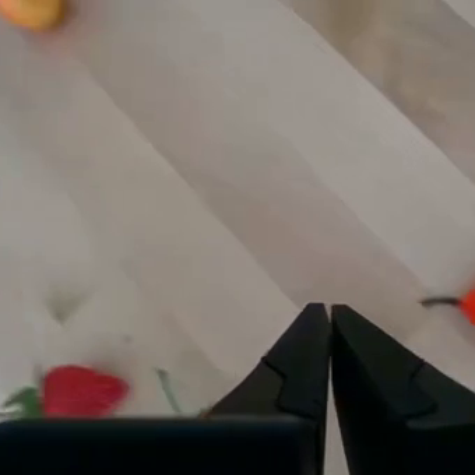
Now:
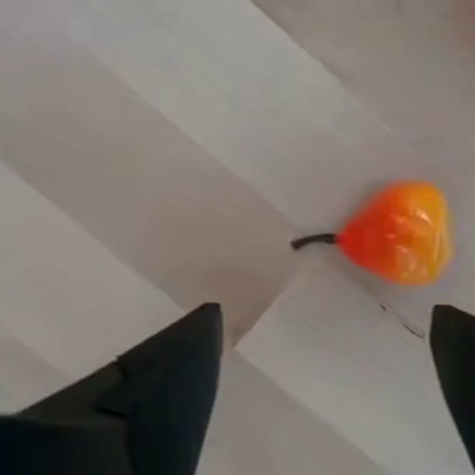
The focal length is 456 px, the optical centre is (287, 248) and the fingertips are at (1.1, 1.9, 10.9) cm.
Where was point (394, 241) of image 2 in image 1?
out of view
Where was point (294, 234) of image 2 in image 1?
[423, 293]
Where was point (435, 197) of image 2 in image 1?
out of view
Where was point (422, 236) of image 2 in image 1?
out of view
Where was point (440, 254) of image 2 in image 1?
out of view
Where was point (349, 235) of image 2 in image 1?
[471, 300]
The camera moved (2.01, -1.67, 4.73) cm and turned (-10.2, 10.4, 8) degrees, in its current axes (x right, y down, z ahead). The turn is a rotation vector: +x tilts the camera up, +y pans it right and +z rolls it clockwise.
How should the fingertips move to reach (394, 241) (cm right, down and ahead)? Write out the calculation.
Match in image 1: out of view, so can't triangulate
Depth ≈ 13.4 cm
Right of the camera = (x - centre x) × depth / focal length = (394 - 287) × 13.4 / 456 = 3.1 cm
Down from the camera = (y - centre y) × depth / focal length = (241 - 248) × 13.4 / 456 = -0.2 cm
Offset = (right, down, depth) - fingertips = (3.1, -0.2, 13.4) - (1.1, 1.9, 10.9) = (2.0, -2.1, 2.5) cm
Would closing now pinch that exact spot? no
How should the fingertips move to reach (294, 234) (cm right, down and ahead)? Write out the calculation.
Match in image 1: (423, 293)
Lens distortion: small
Corrected for the turn = (423, 293) rotated by (10.2, -10.4, -8) degrees = (336, 198)
Shift in x = 336 - 294 = 42 px
Pixels from centre = 336 - 287 = 49 px
Depth = (focal length × move right - pixels from centre × move ahead) / shift = (456 × 2.01 - 49 × 4.73) / 42 = (916.56 - 231.77) / 42 = 684.79 / 42 = 16.3 cm
Right of the camera = (x - centre x) × depth / focal length = (294 - 287) × 16.3 / 456 = 0.3 cm
Down from the camera = (y - centre y) × depth / focal length = (234 - 248) × 16.3 / 456 = -0.5 cm
Offset = (right, down, depth) - fingertips = (0.3, -0.5, 16.3) - (1.1, 1.9, 10.9) = (-0.8, -2.4, 5.4) cm
Would closing now pinch that exact spot? no
